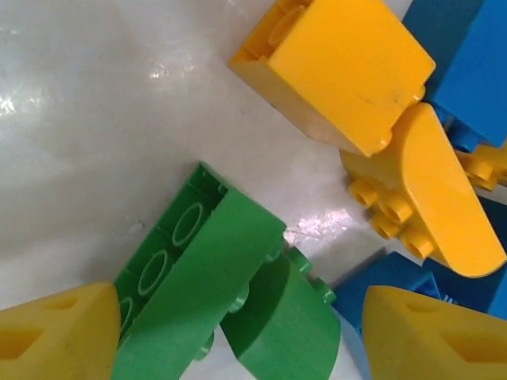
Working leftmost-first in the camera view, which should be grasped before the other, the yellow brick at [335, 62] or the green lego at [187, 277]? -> the green lego
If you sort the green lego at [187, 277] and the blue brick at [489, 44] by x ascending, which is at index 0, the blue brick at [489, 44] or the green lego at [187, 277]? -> the green lego
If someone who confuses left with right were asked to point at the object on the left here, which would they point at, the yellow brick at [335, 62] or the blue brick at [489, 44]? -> the blue brick
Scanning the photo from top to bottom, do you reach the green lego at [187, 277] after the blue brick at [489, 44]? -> yes
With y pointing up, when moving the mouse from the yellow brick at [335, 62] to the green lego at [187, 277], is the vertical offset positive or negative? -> negative
